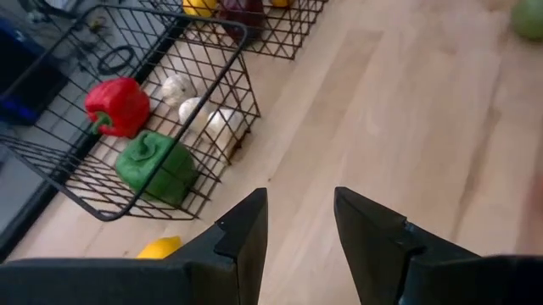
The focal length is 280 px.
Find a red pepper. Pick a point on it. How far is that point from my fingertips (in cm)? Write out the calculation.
Where the fingertips would meet: at (299, 203), depth ≈ 11.0 cm
Red pepper: at (117, 105), depth ≈ 37.0 cm
Ahead = object depth − fingertip depth = 37.0 − 11.0 = 26.0 cm
Right of the fingertips ≈ -22.2 cm
Down from the fingertips ≈ -8.6 cm
Straight-line distance = √(ahead² + right² + down²) = √(26.0² + (-22.2)² + (-8.6)²) = 35.3 cm
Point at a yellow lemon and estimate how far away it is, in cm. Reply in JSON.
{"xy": [163, 246], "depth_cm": 28.1}
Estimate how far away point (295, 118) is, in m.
0.355
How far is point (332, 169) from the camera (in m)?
0.311
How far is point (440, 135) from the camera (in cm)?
29.4
